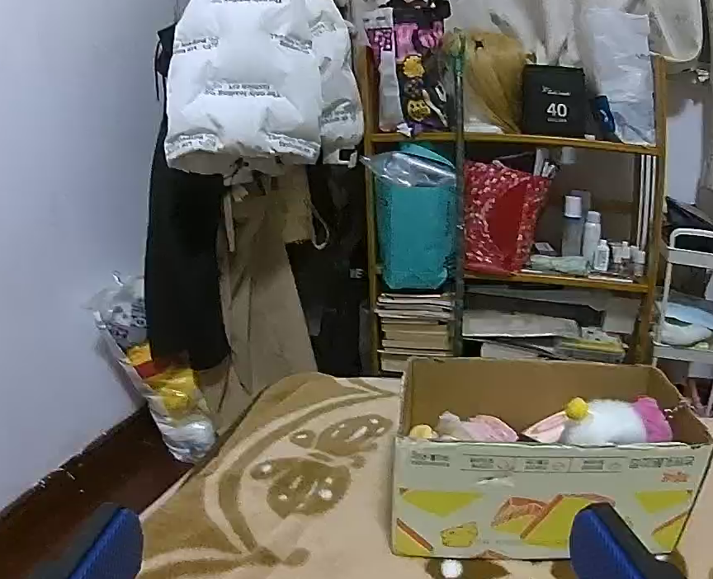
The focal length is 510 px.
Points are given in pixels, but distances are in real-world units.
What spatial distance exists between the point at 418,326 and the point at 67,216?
0.885 meters

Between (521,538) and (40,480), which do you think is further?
(40,480)

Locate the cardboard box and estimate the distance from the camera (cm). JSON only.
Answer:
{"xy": [547, 491], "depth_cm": 31.8}

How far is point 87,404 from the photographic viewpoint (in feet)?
3.720

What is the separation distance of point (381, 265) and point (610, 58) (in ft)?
2.455

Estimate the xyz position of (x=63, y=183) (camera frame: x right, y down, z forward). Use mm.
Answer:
(-680, -269, 1037)

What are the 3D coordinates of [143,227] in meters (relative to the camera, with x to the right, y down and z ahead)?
(-0.563, -0.178, 1.269)

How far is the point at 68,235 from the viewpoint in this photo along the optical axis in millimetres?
1058

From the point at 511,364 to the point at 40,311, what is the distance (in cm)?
102.1

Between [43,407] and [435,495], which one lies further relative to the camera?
[43,407]

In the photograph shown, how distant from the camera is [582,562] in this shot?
0.093m

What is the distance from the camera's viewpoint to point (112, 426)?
1.210 meters

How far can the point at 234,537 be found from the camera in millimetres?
399

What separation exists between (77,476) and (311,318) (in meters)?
0.730

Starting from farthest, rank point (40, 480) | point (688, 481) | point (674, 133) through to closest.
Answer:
point (674, 133) → point (40, 480) → point (688, 481)

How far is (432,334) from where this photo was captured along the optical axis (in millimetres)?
1210

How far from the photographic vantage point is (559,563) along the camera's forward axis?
33.7cm

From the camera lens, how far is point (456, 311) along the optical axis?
1.145 m

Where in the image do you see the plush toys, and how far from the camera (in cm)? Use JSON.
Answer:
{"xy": [604, 421], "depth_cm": 31.6}
